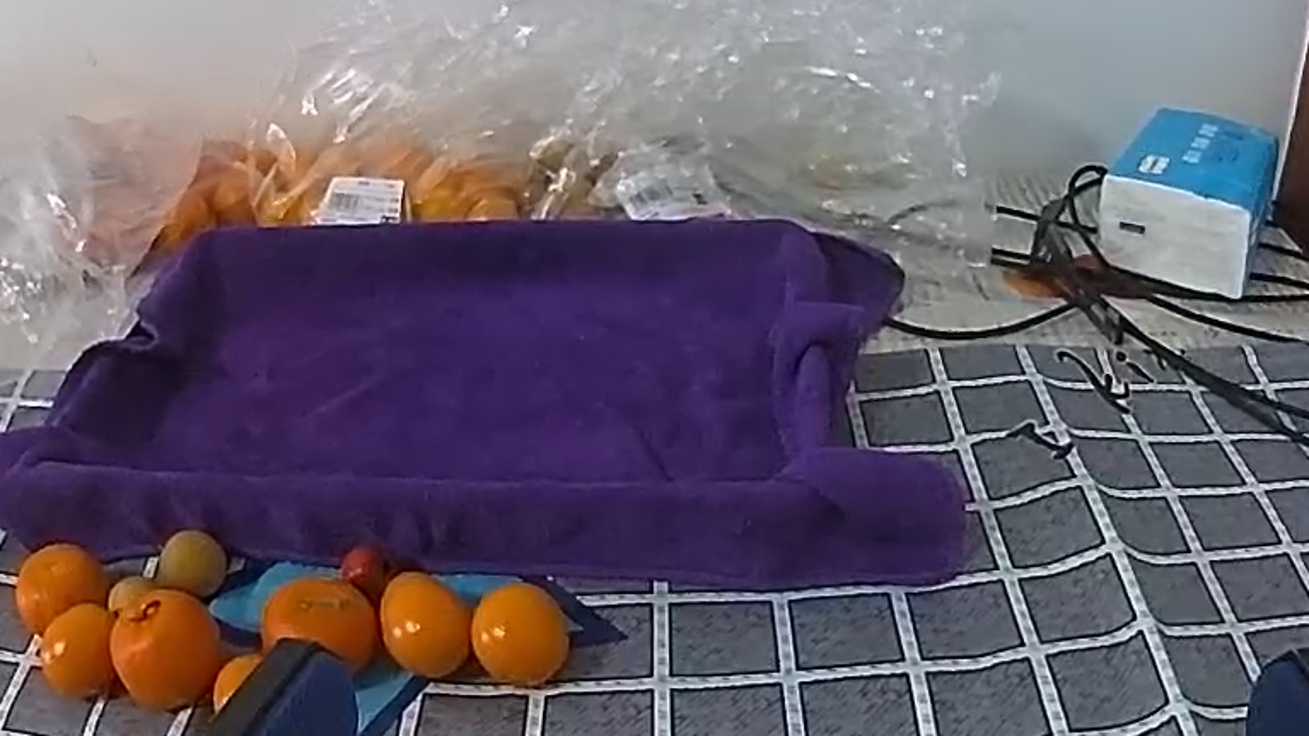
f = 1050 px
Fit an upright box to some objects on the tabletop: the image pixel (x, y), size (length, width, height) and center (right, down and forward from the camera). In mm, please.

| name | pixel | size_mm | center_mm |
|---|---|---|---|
| orange fruit | [168, 651] | [39, 26, 32] | [-169, 102, 328] |
| orange fruit | [74, 653] | [30, 23, 24] | [-214, 106, 334] |
| orange fruit | [425, 625] | [31, 25, 22] | [-79, 90, 346] |
| orange fruit | [519, 634] | [29, 22, 21] | [-45, 91, 343] |

